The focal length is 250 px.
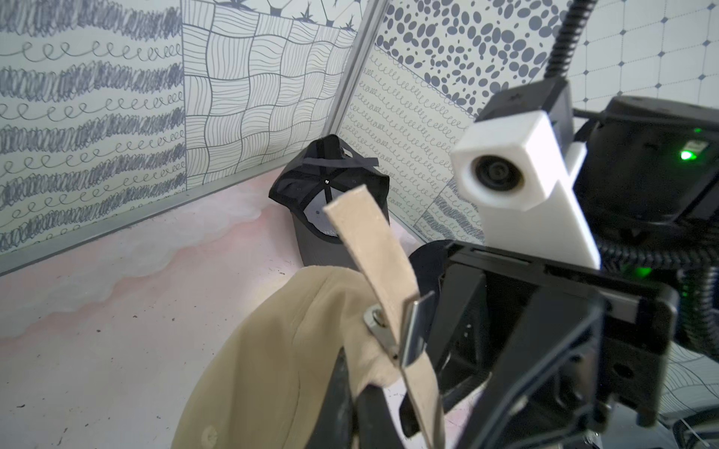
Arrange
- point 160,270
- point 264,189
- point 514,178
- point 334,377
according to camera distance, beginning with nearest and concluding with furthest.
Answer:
point 334,377 → point 514,178 → point 160,270 → point 264,189

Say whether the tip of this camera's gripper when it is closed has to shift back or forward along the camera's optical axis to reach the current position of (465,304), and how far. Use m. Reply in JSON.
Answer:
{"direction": "forward", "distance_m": 0.033}

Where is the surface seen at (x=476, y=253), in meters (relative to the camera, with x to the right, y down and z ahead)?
(0.075, 0.020, 0.155)

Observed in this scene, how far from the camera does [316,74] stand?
21.25 inches

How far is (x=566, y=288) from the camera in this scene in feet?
0.37

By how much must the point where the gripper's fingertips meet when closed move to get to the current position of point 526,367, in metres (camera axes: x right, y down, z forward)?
(0.065, 0.003, 0.000)

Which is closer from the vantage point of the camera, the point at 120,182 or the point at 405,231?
the point at 120,182

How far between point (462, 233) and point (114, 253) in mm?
667

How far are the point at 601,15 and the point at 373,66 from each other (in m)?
0.40

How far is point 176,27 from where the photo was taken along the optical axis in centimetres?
28.9

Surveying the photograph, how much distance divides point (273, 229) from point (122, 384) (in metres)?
0.26

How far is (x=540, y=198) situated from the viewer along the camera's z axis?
98mm

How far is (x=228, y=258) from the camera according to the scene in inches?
15.15

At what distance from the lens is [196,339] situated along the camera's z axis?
30.5 cm

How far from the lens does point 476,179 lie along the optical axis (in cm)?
11.4

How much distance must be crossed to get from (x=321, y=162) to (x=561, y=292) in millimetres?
368

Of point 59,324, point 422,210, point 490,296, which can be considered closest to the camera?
point 490,296

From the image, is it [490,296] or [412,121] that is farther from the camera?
[412,121]

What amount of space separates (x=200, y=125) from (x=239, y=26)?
0.478ft

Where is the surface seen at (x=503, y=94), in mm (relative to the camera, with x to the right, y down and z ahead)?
(64, -50, 108)

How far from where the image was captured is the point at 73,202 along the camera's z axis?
316mm

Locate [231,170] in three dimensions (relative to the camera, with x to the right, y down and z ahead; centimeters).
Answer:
(-24.9, -9.1, 51.1)

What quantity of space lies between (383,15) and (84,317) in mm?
687

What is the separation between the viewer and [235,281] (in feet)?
1.21

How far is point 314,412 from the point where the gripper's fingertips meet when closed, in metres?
0.03

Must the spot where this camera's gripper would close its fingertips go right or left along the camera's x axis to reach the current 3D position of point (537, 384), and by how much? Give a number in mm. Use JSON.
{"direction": "right", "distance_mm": 69}

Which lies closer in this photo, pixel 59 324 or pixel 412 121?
pixel 59 324
